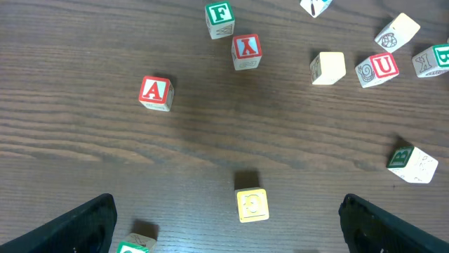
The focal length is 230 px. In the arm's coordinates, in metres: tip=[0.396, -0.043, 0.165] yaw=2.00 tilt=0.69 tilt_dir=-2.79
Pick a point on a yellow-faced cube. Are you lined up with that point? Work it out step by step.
Yellow-faced cube: pixel (250, 197)
Where the gripper would land if it went straight down: (214, 190)
Offset right in the image ≈ 0.035 m
Offset up in the image ≈ -0.005 m
Image right, in the arm's axes = (cos(yaw), sin(yaw)) = (cos(2.00), sin(2.00)) = (-0.416, 0.909)
Image up, in the arm's axes = (-sin(yaw), cos(yaw)) = (-0.909, -0.416)
Move = offset right × image right + offset up × image up = 0.035 × (-0.416, 0.909) + (-0.005) × (-0.909, -0.416) = (-0.010, 0.034) m
Goal = tip + move = (0.396, -0.043) + (-0.010, 0.034) = (0.386, -0.009) m
Length of the move = √((-0.010)² + 0.034²) = 0.035 m
Lined up (within 0.02 m)? 0.035 ≥ 0.02, so no
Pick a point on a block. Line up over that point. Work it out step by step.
Block: pixel (400, 31)
Where the gripper would land if it went straight down: (214, 190)
Offset right in the image ≈ 0.225 m
Offset up in the image ≈ 0.194 m
Image right, in the arm's axes = (cos(yaw), sin(yaw)) = (cos(2.00), sin(2.00)) = (-0.416, 0.909)
Image up, in the arm's axes = (-sin(yaw), cos(yaw)) = (-0.909, -0.416)
Move = offset right × image right + offset up × image up = 0.225 × (-0.416, 0.909) + 0.194 × (-0.909, -0.416) = (-0.270, 0.124) m
Goal = tip + move = (0.396, -0.043) + (-0.270, 0.124) = (0.126, 0.081) m
Length of the move = √((-0.270)² + 0.124²) = 0.297 m
Already lined up (within 0.02 m)? 0.297 ≥ 0.02, so no
